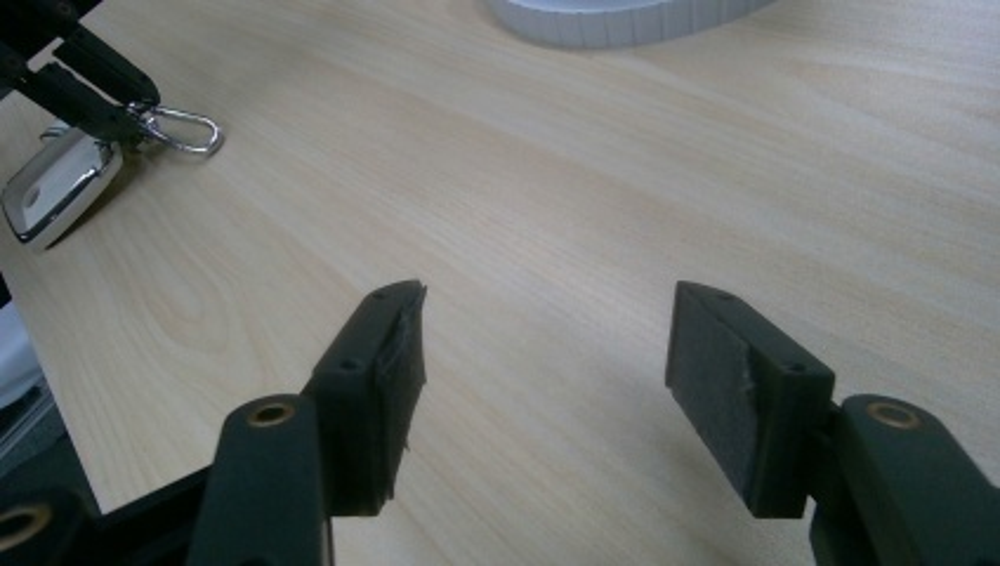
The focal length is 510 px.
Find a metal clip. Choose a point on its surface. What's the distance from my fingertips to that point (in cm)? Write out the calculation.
Where the fingertips would meet: pixel (539, 312), depth ≈ 11.2 cm
Metal clip: pixel (147, 112), depth ≈ 25.7 cm
Forward = object depth - fingertip depth = 25.7 - 11.2 = 14.5 cm
Right of the fingertips ≈ -18.7 cm
Down from the fingertips ≈ -9.3 cm
Straight-line distance = √(forward² + right² + down²) = √(14.5² + (-18.7)² + (-9.3)²) = 25.4 cm
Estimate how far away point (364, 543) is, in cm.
14.1
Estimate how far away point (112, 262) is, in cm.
24.1
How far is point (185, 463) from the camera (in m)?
0.173
